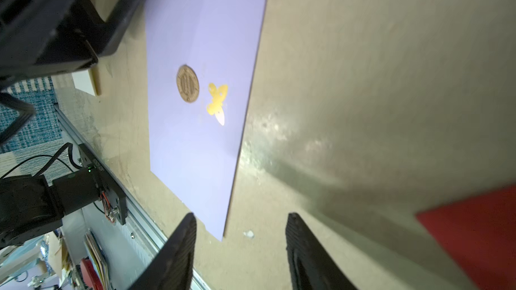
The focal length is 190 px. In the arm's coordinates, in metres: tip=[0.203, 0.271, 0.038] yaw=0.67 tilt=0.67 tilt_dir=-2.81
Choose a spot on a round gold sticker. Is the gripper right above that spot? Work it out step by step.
Round gold sticker: pixel (187, 79)
Where the gripper would land: (270, 196)
Error right in the picture ~ -0.069 m
Error up in the picture ~ 0.064 m
Picture right, in the arm's axes = (cos(yaw), sin(yaw)) = (cos(0.67), sin(0.67)) = (0.784, 0.621)
Picture up, in the arm's axes = (-sin(yaw), cos(yaw)) = (-0.621, 0.784)
Move = error right * picture right + error up * picture up = -0.069 * (0.784, 0.621) + 0.064 * (-0.621, 0.784) = (-0.094, 0.007) m
Goal = tip + move = (0.203, 0.271) + (-0.094, 0.007) = (0.109, 0.278) m
Length of the move = sqrt((-0.094)**2 + 0.007**2) = 0.094 m
Lined up (within 0.02 m)? 0.094 >= 0.02, so no
